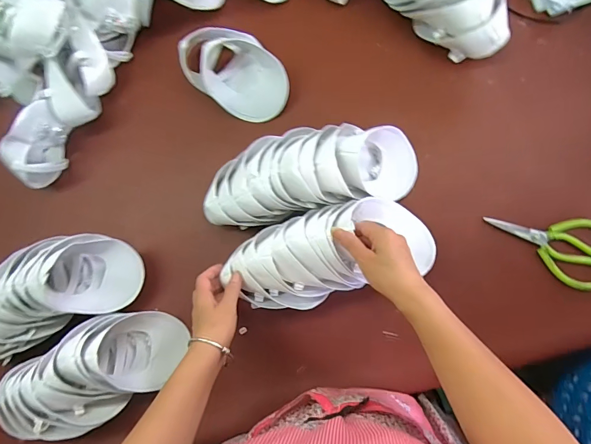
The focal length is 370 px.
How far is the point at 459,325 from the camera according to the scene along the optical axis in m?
0.402

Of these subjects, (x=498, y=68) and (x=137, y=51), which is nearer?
(x=498, y=68)

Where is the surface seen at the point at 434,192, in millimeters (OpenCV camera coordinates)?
(228, -48, 614)

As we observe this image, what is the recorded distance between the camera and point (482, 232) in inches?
23.35

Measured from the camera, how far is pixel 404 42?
629mm

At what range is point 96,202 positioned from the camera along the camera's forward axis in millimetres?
737

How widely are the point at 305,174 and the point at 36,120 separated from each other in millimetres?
440

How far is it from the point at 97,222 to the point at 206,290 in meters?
0.343

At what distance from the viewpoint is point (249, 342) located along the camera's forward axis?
628mm

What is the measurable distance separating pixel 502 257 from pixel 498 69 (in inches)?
12.09

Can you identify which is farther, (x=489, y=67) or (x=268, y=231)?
(x=489, y=67)

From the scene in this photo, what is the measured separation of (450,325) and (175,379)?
1.080 feet

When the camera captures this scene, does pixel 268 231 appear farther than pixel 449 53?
No

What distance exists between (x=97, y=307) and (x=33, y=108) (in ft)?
1.082

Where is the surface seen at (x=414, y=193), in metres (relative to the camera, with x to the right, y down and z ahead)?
(0.197, -0.046, 0.619)

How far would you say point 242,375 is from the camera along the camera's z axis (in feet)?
2.022

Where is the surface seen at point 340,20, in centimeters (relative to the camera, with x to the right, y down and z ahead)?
(7.8, -35.2, 65.4)

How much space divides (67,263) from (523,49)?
2.705 feet

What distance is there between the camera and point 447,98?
62.2 cm

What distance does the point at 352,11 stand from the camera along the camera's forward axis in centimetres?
64.6

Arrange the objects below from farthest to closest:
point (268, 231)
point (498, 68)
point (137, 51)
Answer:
point (137, 51) → point (498, 68) → point (268, 231)

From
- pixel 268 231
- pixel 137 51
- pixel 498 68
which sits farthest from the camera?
pixel 137 51

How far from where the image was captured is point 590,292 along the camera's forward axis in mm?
563
